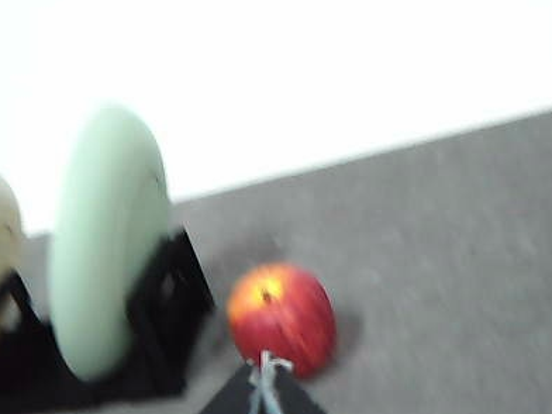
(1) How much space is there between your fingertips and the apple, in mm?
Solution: Something like 272 mm.
